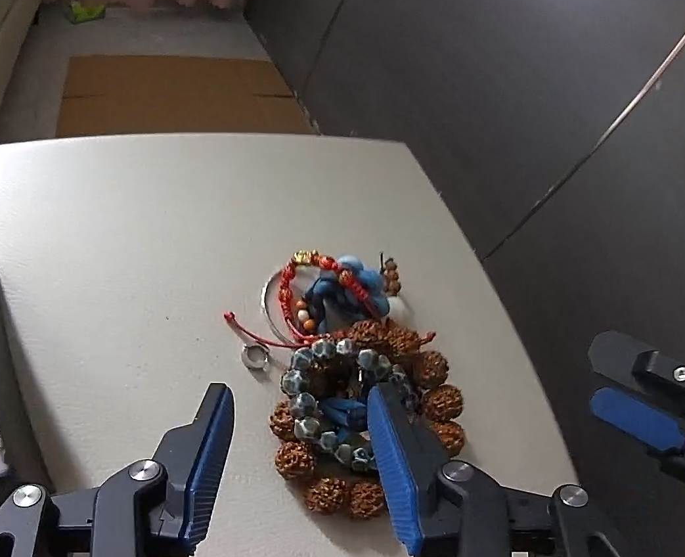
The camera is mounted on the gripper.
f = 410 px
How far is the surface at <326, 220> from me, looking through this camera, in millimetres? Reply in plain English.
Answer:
Approximately 241 millimeters.
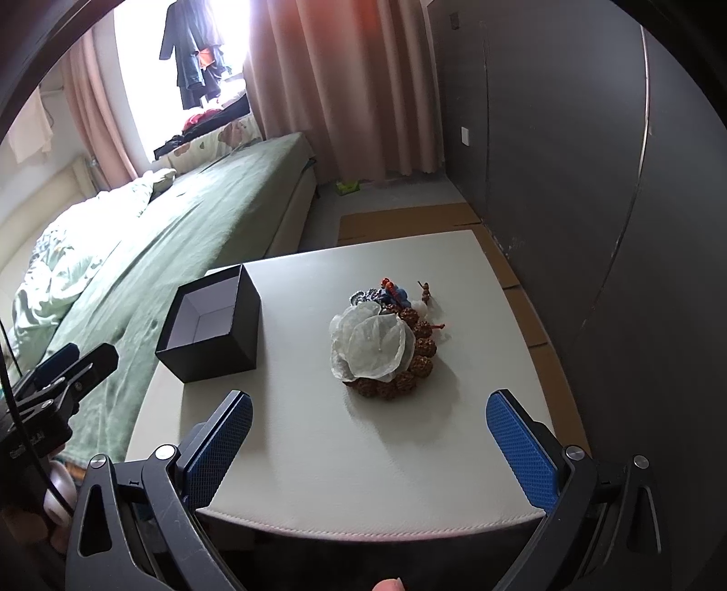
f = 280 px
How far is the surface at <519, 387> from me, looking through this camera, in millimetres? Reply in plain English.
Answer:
Approximately 206 millimeters.
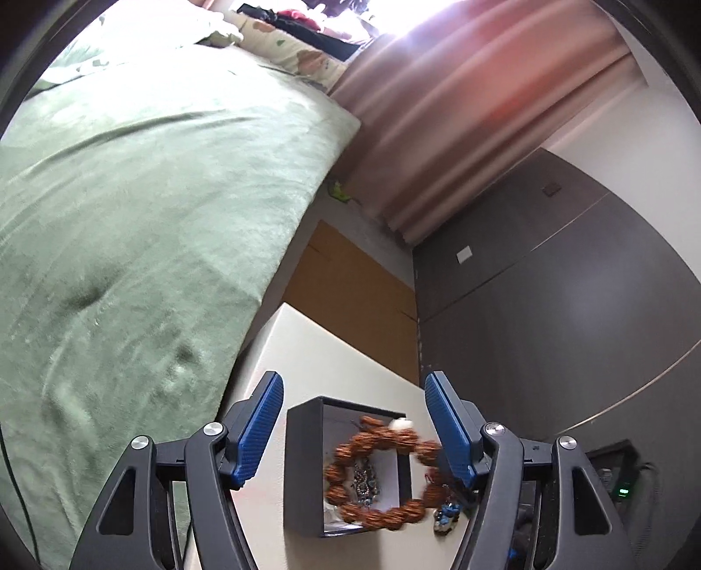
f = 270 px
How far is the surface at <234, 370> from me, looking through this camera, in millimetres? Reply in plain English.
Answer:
Approximately 260 millimeters.
